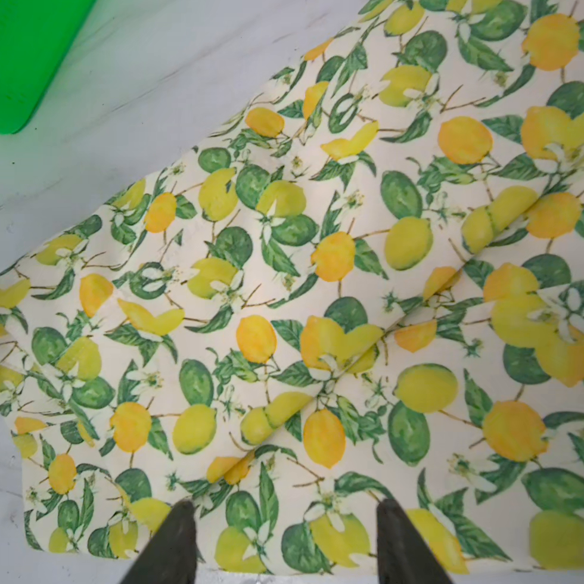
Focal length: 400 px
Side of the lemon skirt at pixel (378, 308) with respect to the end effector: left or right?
The lateral correction needed for the lemon skirt at pixel (378, 308) is to the right.
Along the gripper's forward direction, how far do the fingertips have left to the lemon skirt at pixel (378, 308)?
Counting only the direction the gripper points, the lemon skirt at pixel (378, 308) is ahead of the jaw tips by 0.105 meters.
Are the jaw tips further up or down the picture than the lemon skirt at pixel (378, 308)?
In the picture, the jaw tips appear further down.
